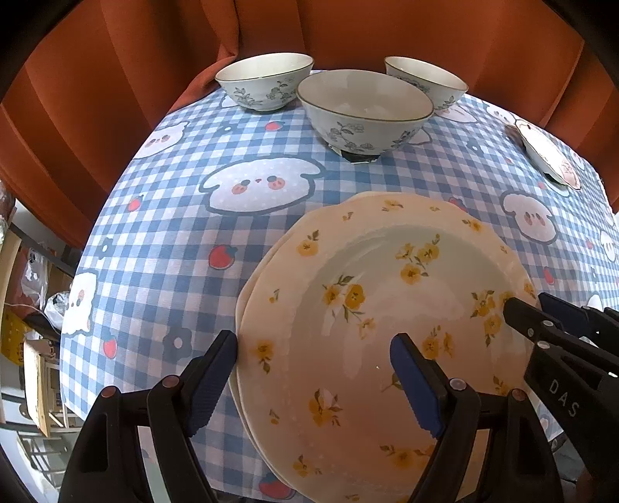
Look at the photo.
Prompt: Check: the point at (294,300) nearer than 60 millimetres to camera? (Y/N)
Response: N

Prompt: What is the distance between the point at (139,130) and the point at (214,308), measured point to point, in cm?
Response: Approx. 49.2 centimetres

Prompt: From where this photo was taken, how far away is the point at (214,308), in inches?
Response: Approx. 6.5 inches

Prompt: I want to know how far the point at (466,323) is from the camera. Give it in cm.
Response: Approx. 12.9 centimetres

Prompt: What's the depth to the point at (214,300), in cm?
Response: Approx. 16.9 centimetres

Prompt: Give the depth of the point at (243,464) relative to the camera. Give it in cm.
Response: Approx. 12.0 centimetres

